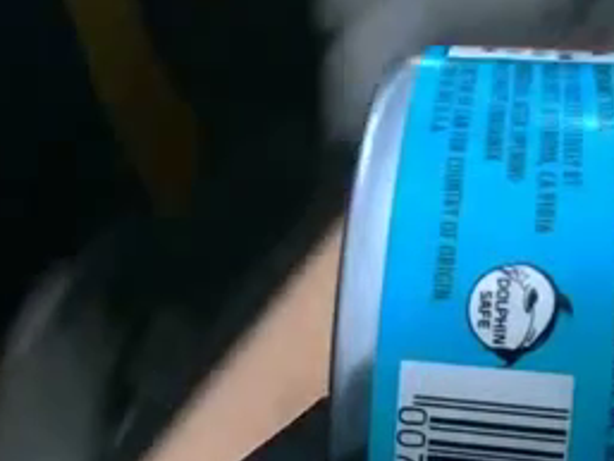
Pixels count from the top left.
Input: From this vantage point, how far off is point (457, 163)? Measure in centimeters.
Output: 8.0 cm
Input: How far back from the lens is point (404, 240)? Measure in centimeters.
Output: 7.8 cm
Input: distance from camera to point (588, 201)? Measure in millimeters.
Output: 75 mm
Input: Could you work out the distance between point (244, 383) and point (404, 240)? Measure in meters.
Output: 0.505 m
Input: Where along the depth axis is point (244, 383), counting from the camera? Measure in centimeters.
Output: 56.7 cm
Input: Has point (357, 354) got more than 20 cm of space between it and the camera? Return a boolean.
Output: false
